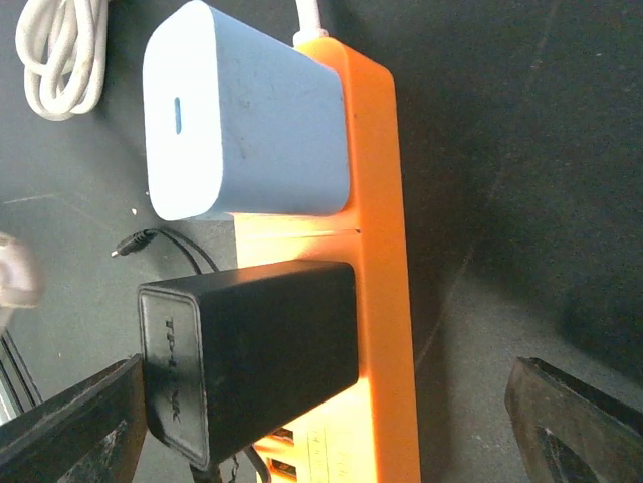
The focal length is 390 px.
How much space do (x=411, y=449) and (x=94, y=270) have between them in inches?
9.01

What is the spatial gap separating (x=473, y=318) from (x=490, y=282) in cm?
1.3

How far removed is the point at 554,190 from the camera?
106 mm

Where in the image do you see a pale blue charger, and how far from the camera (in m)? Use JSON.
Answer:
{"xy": [252, 127], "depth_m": 0.080}

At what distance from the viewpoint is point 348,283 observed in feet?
0.346

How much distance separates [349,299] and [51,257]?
0.288m

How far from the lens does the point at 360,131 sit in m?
0.108

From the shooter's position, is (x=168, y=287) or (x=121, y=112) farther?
(x=121, y=112)

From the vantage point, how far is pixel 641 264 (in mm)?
97

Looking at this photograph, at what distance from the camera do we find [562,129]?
0.104 m

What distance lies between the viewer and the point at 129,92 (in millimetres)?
220

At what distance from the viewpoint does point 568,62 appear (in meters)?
0.102

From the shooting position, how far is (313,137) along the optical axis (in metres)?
0.094

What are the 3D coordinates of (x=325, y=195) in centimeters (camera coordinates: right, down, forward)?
(0.2, -1.2, 9.8)

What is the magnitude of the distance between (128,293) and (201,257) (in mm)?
77

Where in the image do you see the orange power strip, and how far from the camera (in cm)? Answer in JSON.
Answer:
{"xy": [377, 201], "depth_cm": 11.3}

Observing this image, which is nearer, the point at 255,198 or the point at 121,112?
the point at 255,198

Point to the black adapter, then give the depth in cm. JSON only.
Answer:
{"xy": [252, 351], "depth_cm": 8.2}

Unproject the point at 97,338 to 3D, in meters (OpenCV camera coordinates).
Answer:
(-0.150, 0.065, 0.267)

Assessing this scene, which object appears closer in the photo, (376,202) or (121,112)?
(376,202)
